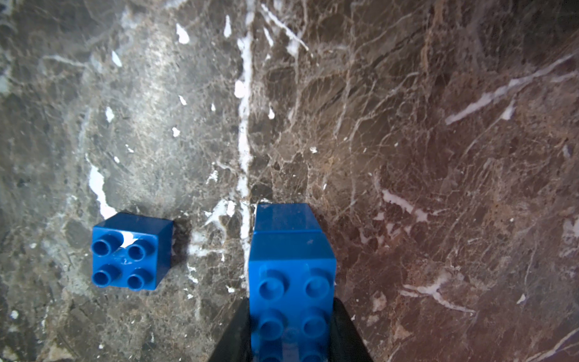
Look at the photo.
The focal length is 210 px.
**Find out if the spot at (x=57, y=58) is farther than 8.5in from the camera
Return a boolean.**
False

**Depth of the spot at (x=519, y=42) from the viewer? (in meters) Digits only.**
0.127

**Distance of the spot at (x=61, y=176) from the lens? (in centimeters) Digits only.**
11.5

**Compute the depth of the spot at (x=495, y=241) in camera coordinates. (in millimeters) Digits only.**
155

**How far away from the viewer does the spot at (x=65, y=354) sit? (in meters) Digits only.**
0.138

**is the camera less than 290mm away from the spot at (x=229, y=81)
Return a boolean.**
True

